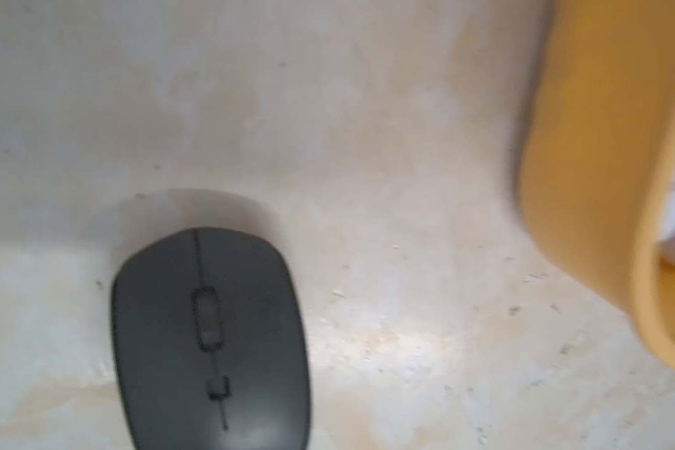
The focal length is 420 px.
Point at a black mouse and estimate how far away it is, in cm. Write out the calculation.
Position in the image: (211, 358)
Endpoints: (118, 382), (306, 352)
Size in the image = sqrt((306 - 118)**2 + (382 - 352)**2) = 190 px
Physical size ~ 5.6 cm
Distance from the camera = focal length * physical size / size in the image = 420 * 5.6 / 190 = 12.4 cm
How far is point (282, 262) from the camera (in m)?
0.136
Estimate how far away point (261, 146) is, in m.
0.128
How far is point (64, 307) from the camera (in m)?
0.129
